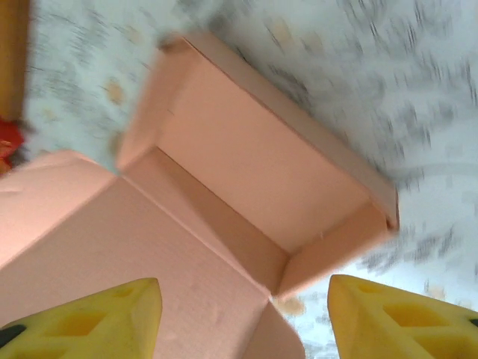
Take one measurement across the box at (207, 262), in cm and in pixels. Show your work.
Real span ~ 19.2 cm
Endpoints: (75, 153), (296, 336)
Span in pixels = sqrt((296 - 75)**2 + (336 - 153)**2) = 287 px
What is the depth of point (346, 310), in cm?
7.9
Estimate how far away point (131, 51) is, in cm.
19.7
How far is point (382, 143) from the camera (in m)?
0.166
